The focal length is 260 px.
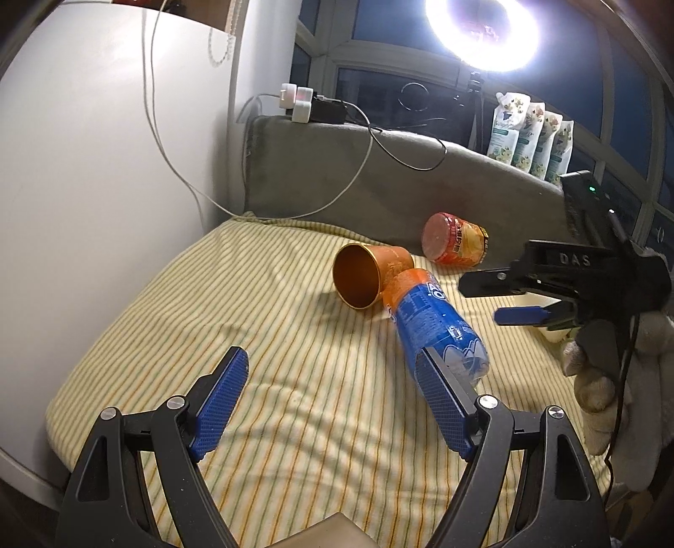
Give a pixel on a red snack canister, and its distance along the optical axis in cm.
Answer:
(455,245), 36.7 cm

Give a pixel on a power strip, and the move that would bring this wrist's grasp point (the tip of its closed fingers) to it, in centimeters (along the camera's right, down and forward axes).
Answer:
(308,101), offset (-4.5, -36.2, 26.2)

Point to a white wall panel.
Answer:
(105, 177)

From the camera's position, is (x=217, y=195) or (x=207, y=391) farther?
(x=217, y=195)

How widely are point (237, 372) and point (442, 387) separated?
8.2 centimetres

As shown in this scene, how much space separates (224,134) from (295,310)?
1.316ft

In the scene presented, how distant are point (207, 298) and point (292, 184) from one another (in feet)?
0.938

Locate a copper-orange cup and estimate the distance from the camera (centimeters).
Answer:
(367, 276), 31.1 centimeters

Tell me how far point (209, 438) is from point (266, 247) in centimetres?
34.1

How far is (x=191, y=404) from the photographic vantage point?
7.0cm

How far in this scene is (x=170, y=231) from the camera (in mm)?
362

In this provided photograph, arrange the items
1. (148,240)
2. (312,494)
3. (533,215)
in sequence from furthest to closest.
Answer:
(533,215), (148,240), (312,494)

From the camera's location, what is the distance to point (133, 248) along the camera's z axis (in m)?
0.283

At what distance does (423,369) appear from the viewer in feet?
0.343

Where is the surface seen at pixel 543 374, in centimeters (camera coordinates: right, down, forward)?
(25.3, 11.3, 21.8)

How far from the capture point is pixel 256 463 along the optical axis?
0.451 ft

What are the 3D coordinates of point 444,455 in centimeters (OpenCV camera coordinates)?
(8.5, 13.4, 15.1)

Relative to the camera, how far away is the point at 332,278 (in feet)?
1.023

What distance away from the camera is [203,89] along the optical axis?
313 millimetres

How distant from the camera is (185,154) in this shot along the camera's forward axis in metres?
0.342

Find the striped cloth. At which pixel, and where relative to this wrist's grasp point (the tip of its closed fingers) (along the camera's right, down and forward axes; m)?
(295, 405), offset (-0.028, 0.061, 0.051)

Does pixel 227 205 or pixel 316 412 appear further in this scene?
pixel 227 205

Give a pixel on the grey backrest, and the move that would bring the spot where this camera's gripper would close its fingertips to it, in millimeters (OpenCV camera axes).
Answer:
(400, 186), offset (120, -201, 294)
